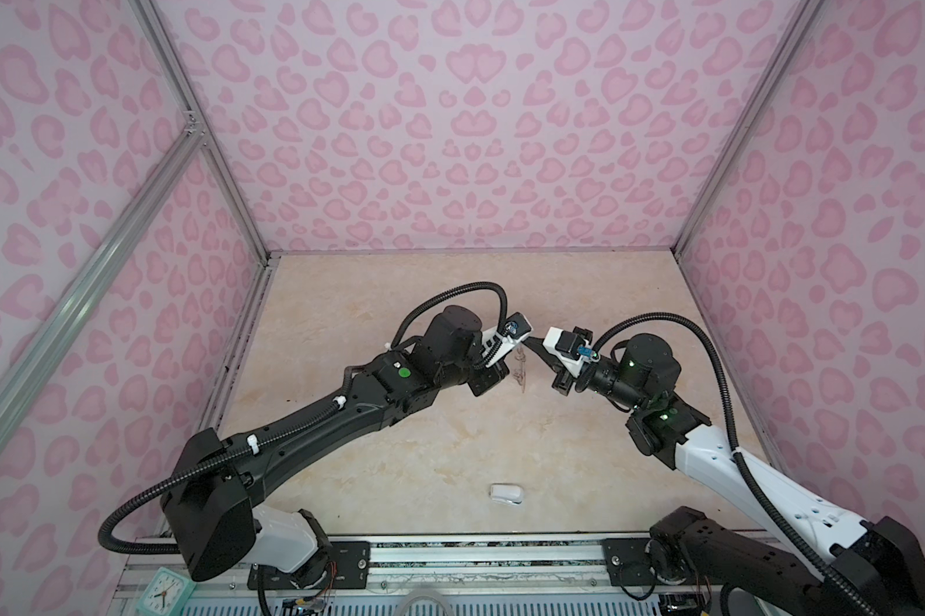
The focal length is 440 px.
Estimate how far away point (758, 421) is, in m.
0.96
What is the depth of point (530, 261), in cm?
120.9
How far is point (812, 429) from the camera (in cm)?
84.2
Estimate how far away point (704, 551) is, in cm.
60.0
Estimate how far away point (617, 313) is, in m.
1.09
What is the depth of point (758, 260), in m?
0.97
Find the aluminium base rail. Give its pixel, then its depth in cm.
(627, 559), 75.0 cm
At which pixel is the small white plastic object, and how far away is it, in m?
(502, 492), 0.810 m
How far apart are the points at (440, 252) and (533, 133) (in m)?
0.41
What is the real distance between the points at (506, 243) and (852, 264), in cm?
73.2
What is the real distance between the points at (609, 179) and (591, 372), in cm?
61.5
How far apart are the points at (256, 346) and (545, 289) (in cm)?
73.2
